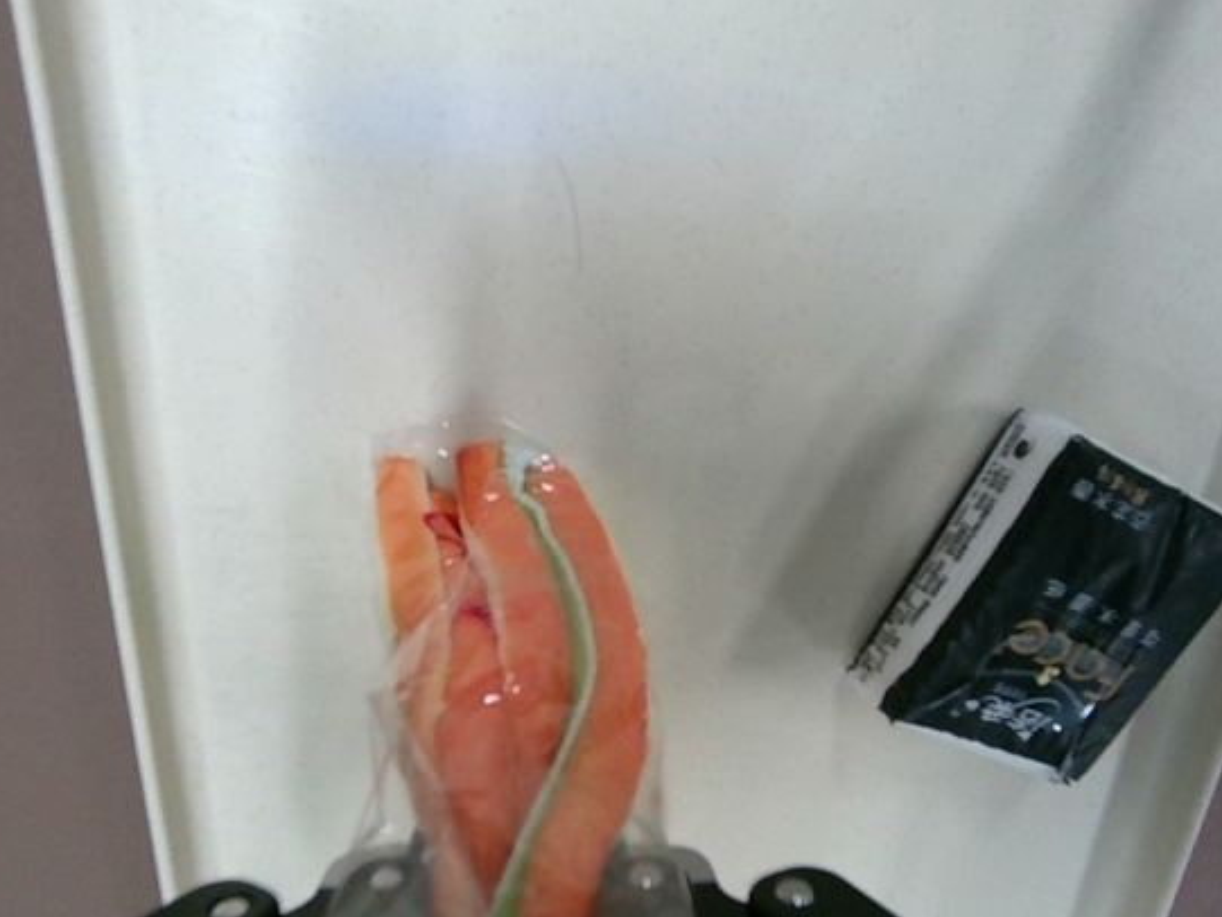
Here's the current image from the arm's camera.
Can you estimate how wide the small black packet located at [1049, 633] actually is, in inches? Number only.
2.2
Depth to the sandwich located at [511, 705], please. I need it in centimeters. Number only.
12.9
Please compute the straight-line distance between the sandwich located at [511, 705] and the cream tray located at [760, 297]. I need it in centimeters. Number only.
10.1
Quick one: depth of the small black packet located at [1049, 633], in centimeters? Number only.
18.1
